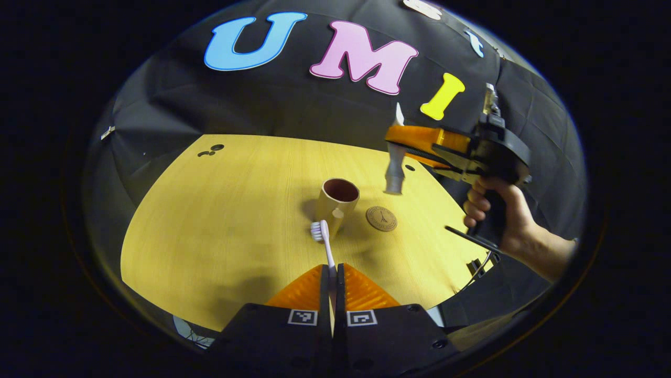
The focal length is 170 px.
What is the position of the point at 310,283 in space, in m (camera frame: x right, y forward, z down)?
(-0.017, 0.103, 0.072)

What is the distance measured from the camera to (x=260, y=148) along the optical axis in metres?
0.558

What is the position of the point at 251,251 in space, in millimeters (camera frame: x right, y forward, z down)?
(-160, 277, 126)

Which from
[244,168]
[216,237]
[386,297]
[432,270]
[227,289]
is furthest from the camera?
[244,168]

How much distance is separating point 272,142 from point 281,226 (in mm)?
438

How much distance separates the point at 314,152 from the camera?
0.627 meters

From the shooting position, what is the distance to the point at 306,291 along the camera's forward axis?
0.304 ft

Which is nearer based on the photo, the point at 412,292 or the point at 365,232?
the point at 412,292

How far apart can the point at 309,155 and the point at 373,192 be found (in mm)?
280

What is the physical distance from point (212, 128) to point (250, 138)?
18.9cm

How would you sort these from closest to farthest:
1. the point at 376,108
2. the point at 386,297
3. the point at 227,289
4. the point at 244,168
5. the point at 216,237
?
the point at 386,297
the point at 227,289
the point at 216,237
the point at 244,168
the point at 376,108

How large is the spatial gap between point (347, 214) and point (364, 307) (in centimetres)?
26.8

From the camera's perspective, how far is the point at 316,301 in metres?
0.080

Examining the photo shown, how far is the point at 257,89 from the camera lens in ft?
1.415

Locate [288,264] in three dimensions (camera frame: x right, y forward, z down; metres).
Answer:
(-0.086, 0.281, 0.149)

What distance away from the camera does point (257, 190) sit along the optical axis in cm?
40.2

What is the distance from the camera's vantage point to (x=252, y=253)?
0.275 metres

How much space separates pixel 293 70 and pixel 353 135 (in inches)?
15.27

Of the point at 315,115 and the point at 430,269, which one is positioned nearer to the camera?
the point at 430,269

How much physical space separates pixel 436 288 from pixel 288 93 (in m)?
0.802

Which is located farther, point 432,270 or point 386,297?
point 432,270

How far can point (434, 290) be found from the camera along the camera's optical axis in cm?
28.7

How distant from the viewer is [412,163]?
811 mm
